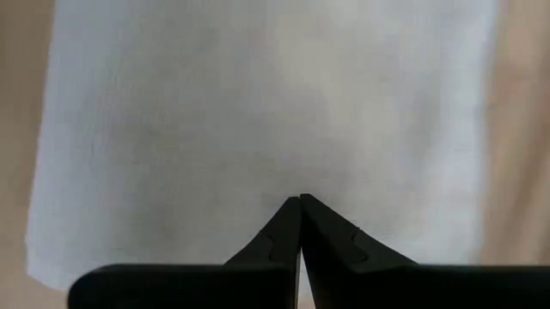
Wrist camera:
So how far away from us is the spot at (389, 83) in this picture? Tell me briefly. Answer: Maybe 13.4 centimeters.
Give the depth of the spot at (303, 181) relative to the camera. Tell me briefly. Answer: Somewhere near 12.9 centimeters.
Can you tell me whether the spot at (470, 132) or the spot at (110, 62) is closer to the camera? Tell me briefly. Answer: The spot at (110, 62), I think.
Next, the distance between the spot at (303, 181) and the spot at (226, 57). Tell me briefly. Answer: They're about 6.4 centimeters apart.
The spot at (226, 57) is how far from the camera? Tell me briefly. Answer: It's 11.5 centimeters away.
